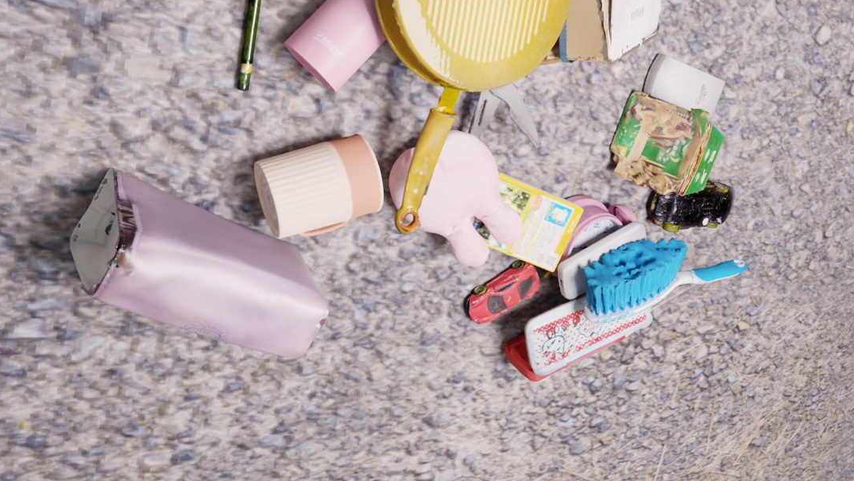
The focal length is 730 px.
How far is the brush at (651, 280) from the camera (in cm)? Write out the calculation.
Opposite edges: (590, 320), (744, 261)
Physical size parallel to the image plane ≈ 21.8 cm
Apparent size = √((744 - 590)² + (320 - 261)²) = 165 px
Distance = focal length · physical size / apparent size = 730 · 21.8 / 165 = 96.4 cm
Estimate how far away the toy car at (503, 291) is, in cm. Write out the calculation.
Opposite edges: (467, 315), (537, 269)
Physical size parallel to the image plane ≈ 10.8 cm
Apparent size = √((537 - 467)² + (315 - 269)²) = 84 px
Distance = focal length · physical size / apparent size = 730 · 10.8 / 84 = 93.9 cm
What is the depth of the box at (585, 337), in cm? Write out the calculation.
Opposite edges: (521, 371), (650, 309)
Physical size parallel to the image plane ≈ 19.2 cm
Apparent size = √((650 - 521)² + (371 - 309)²) = 143 px
Distance = focal length · physical size / apparent size = 730 · 19.2 / 143 = 98.0 cm
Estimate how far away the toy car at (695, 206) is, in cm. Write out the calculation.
Opposite edges: (647, 212), (733, 202)
Physical size parallel to the image plane ≈ 12.6 cm
Apparent size = √((733 - 647)² + (212 - 202)²) = 87 px
Distance = focal length · physical size / apparent size = 730 · 12.6 / 87 = 105.7 cm
